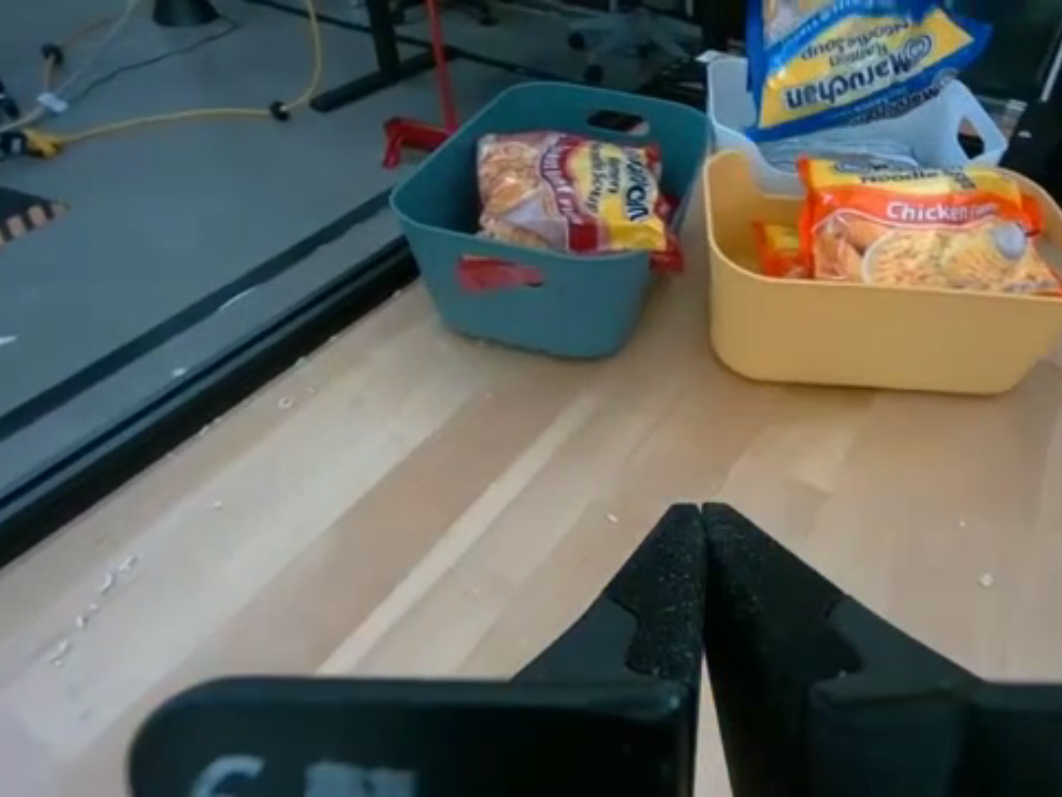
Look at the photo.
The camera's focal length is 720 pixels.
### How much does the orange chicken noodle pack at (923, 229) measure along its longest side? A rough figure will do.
13 cm

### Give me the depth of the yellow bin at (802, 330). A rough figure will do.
38 cm

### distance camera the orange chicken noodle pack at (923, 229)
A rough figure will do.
38 cm

